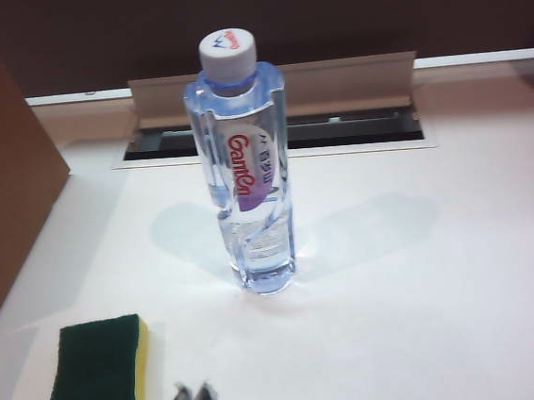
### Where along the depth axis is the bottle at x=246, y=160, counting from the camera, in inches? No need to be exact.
11 inches

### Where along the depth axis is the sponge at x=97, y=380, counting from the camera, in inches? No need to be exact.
13 inches

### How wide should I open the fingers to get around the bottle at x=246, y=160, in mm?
58 millimeters

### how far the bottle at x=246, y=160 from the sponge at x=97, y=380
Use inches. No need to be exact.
8 inches

